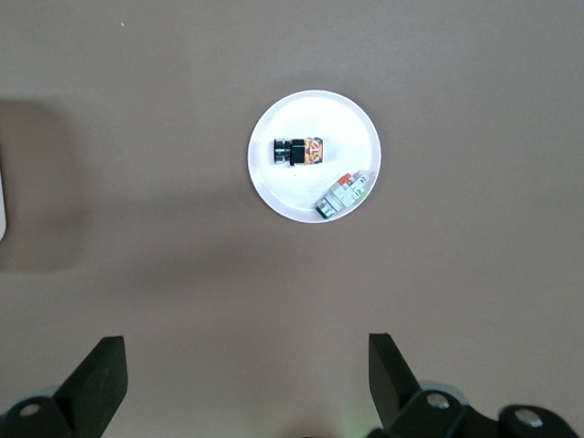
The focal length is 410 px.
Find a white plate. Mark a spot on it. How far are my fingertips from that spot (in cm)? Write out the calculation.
Where the fingertips would meet: at (246, 342), depth ≈ 16.4 cm
White plate: at (291, 190), depth ≈ 59.7 cm
Forward = object depth − fingertip depth = 59.7 − 16.4 = 43.3 cm
Right of the fingertips ≈ 3.6 cm
Down from the fingertips ≈ -6.3 cm
Total distance = √(forward² + right² + down²) = √(43.3² + 3.6² + (-6.3)²) = 43.9 cm
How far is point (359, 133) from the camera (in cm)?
58.1
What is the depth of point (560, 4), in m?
0.547
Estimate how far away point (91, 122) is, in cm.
58.8
